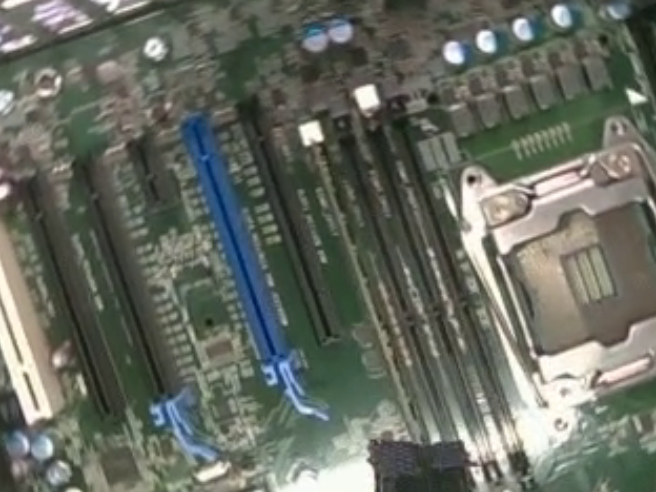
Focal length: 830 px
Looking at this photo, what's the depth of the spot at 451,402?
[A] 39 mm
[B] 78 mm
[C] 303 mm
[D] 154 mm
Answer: [C]
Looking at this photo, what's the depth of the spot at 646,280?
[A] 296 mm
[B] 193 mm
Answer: [A]
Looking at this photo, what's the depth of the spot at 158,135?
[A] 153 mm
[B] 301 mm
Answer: [B]
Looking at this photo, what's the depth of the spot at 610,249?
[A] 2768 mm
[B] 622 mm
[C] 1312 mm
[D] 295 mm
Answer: [D]
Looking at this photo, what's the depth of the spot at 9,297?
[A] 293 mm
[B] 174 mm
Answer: [A]
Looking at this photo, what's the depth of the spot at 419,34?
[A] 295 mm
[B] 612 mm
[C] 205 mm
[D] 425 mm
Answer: [A]
